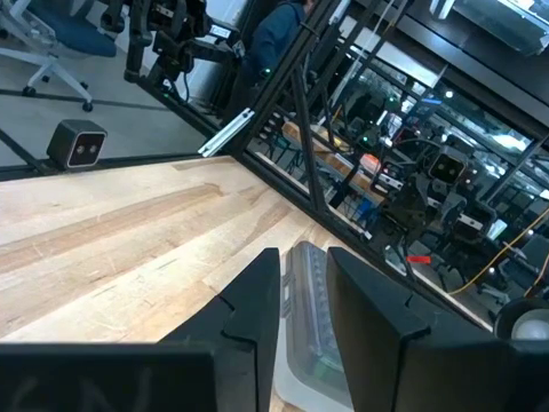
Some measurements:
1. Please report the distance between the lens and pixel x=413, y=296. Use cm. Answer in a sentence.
Seen from the camera, pixel x=413, y=296 lies at a depth of 7.6 centimeters.
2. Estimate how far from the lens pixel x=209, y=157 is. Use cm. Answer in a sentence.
The distance between the camera and pixel x=209, y=157 comes out to 74.4 centimeters.
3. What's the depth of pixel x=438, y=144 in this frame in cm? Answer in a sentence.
The range from the camera to pixel x=438, y=144 is 60.0 centimeters.
